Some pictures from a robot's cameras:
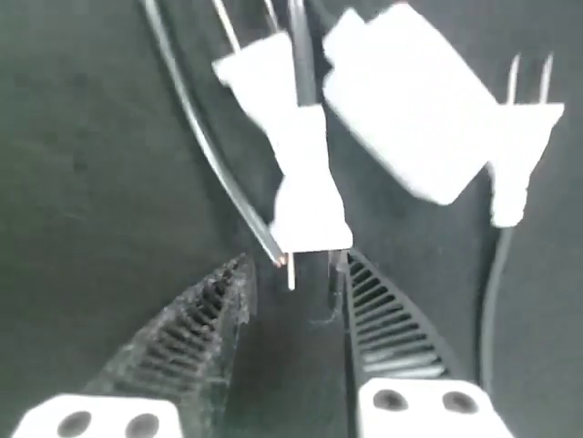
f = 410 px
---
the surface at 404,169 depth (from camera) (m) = 0.122
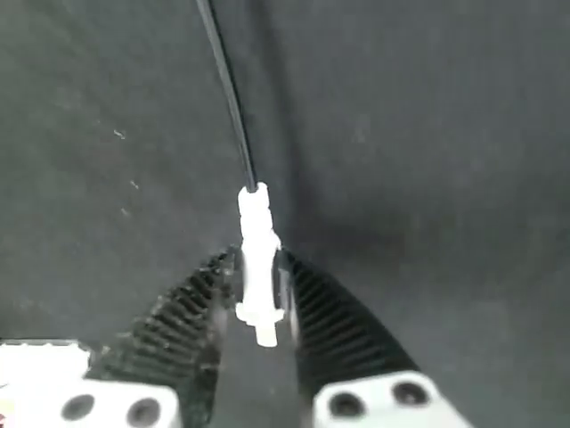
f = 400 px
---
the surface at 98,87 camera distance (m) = 0.119
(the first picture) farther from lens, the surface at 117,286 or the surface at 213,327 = surface at 117,286
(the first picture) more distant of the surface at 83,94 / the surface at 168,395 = surface at 83,94
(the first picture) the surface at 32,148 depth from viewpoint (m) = 0.106
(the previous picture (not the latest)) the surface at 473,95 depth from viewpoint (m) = 0.116
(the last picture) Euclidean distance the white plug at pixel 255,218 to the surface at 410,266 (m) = 0.059
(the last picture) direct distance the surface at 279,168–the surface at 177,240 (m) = 0.053
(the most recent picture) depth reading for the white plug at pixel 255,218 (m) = 0.123
